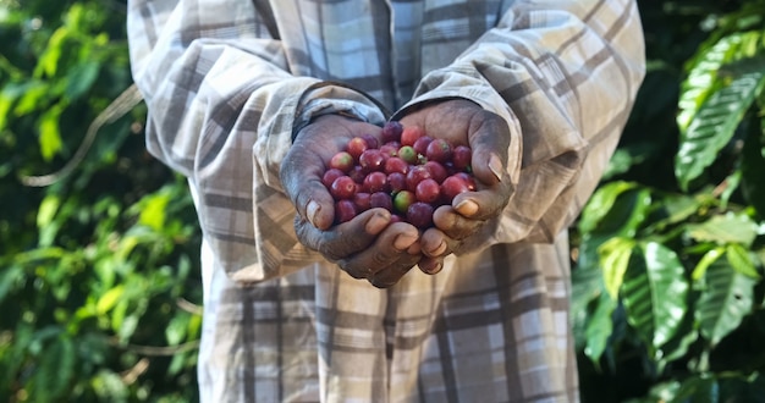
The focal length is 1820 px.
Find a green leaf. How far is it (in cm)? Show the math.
Position in the image: (655, 293)
Edges: (654, 242), (655, 349)
Apparent size = sqrt((655 - 654)**2 + (349 - 242)**2) = 107 px
Real size ~ 9.5 cm
Depth = focal length * real size / apparent size = 1820 * 9.5 / 107 = 161.6 cm
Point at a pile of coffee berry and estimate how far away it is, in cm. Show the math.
Position in the image: (398, 175)
Edges: (323, 181), (469, 169)
Apparent size = sqrt((469 - 323)**2 + (181 - 169)**2) = 146 px
Real size ~ 8.0 cm
Depth = focal length * real size / apparent size = 1820 * 8.0 / 146 = 99.7 cm
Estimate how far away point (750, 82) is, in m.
1.575
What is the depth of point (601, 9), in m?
1.174
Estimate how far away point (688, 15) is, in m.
2.022
